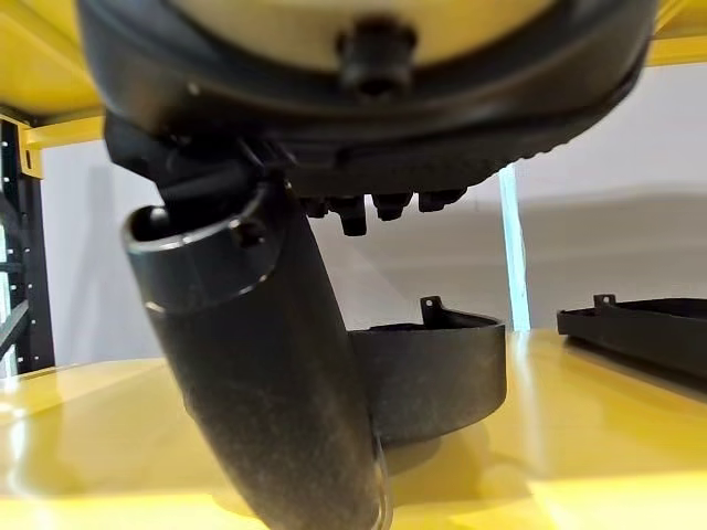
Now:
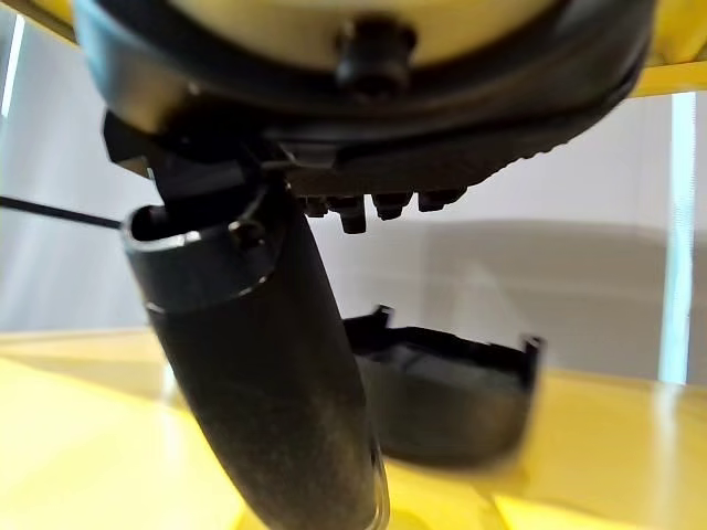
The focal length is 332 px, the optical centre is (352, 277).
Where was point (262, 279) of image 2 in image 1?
on the gripper
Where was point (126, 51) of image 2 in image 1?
on the gripper
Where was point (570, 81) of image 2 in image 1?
on the gripper
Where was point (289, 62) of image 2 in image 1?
on the gripper
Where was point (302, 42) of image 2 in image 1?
on the gripper
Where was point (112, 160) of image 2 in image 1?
on the gripper
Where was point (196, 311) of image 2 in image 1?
on the gripper
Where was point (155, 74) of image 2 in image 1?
on the gripper
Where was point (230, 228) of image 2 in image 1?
on the gripper
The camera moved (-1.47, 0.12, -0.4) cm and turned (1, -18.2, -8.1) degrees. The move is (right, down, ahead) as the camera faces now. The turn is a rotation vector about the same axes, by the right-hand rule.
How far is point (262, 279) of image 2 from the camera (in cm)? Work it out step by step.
Match in image 1: it moves with the camera, so can't triangulate
Depth by eye: about 5.4 cm
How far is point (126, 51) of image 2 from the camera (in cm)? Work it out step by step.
Match in image 1: it moves with the camera, so can't triangulate
Depth by eye: about 4.4 cm
